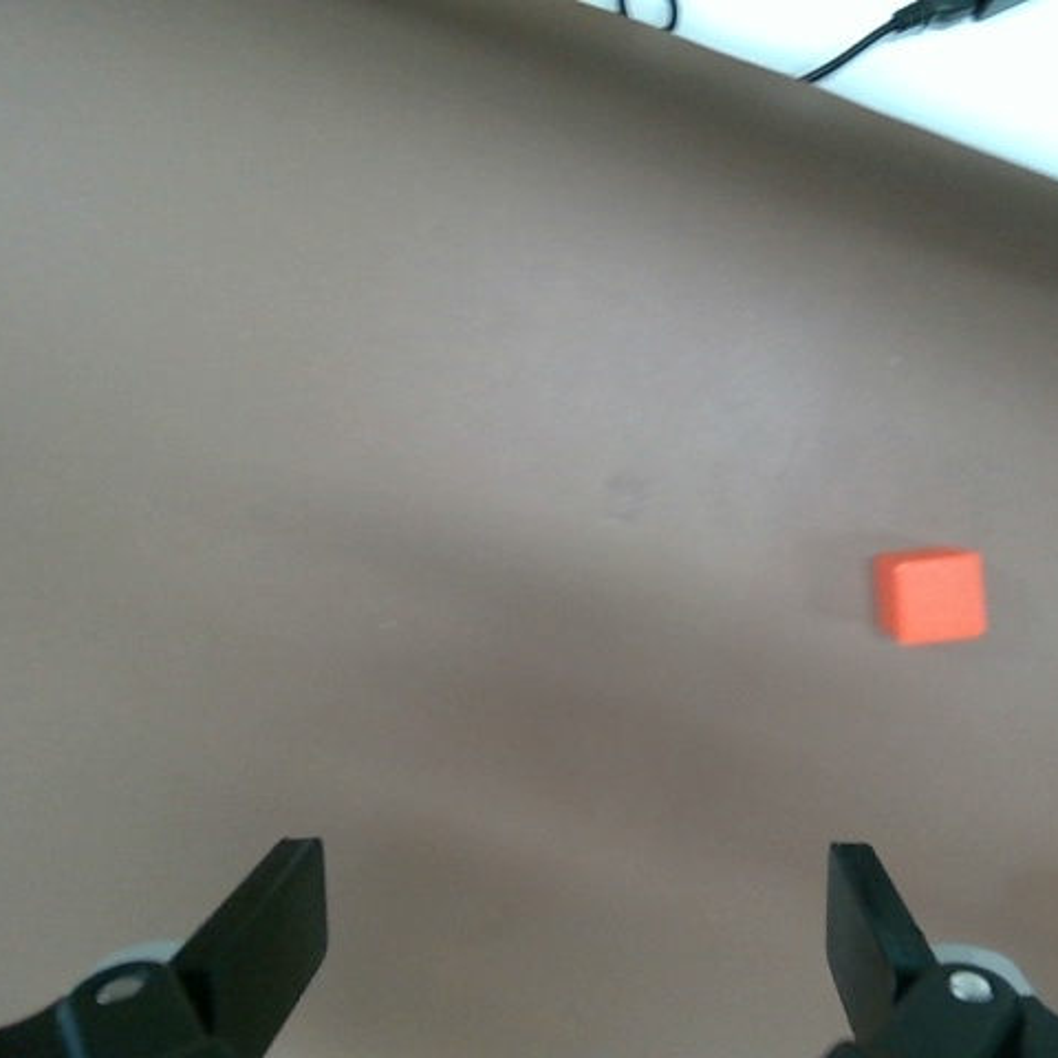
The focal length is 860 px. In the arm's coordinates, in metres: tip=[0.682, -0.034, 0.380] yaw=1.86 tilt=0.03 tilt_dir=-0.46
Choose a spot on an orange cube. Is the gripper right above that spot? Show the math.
Orange cube: at (931, 585)
Where the gripper would land: (630, 568)
Offset right in the picture: about 0.179 m
Offset up in the picture: about -0.006 m
Picture right, in the arm's axes = (cos(yaw), sin(yaw)) = (cos(1.86), sin(1.86)) = (-0.285, 0.958)
Picture up, in the arm's axes = (-sin(yaw), cos(yaw)) = (-0.958, -0.285)
Move = offset right * picture right + offset up * picture up = 0.179 * (-0.285, 0.958) + (-0.006) * (-0.958, -0.285) = (-0.045, 0.173) m
New position = tip + move = (0.682, -0.034) + (-0.045, 0.173) = (0.637, 0.139) m
Distance to move = sqrt((-0.045)^2 + 0.173^2) = 0.179 m
Lined up (within 0.02 m)? 0.179 >= 0.02, so no
